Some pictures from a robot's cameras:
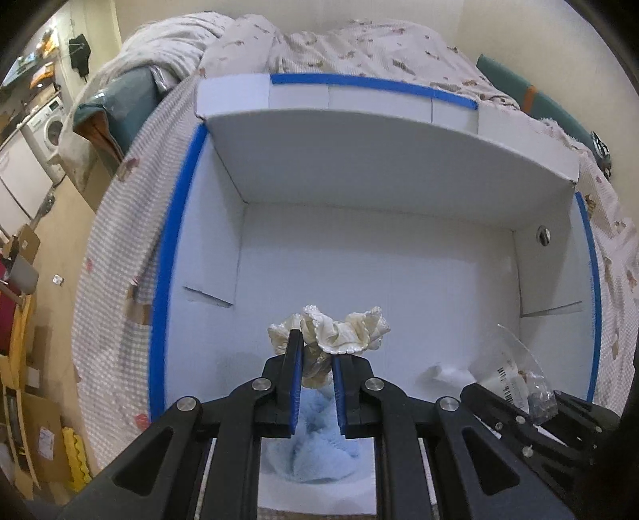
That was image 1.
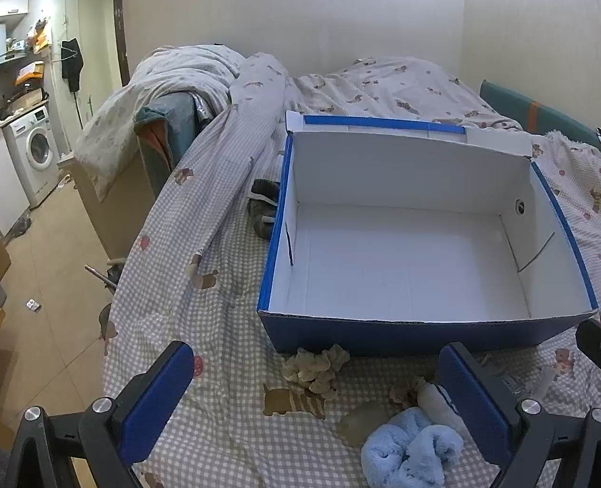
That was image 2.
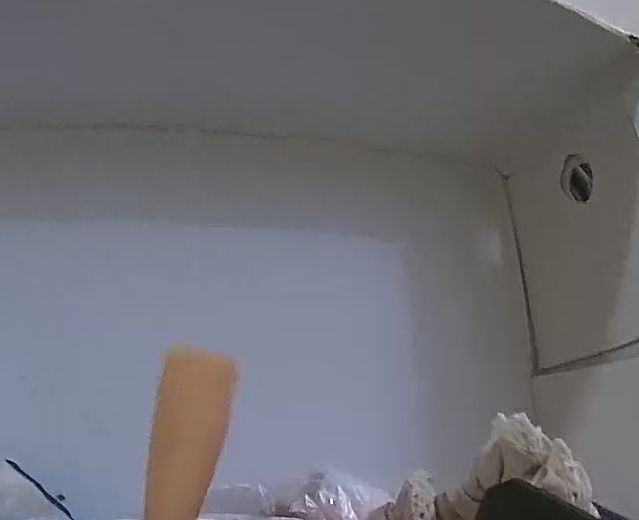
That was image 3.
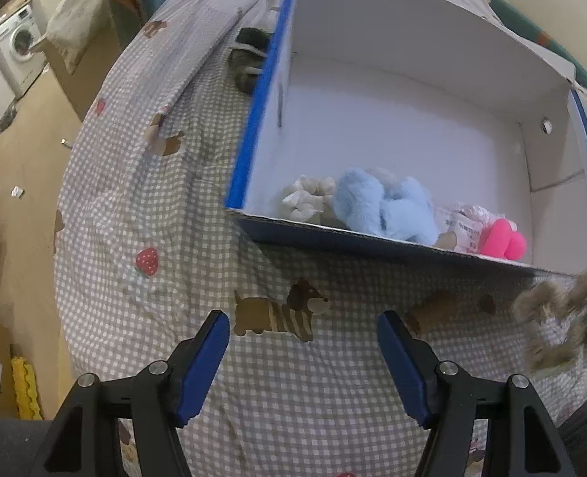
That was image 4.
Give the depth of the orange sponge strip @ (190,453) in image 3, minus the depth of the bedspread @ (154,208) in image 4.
-11 cm

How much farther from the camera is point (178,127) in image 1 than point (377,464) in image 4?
17 cm

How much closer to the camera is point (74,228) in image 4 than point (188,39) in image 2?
109 cm

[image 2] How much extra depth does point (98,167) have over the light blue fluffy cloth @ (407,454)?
around 46 cm

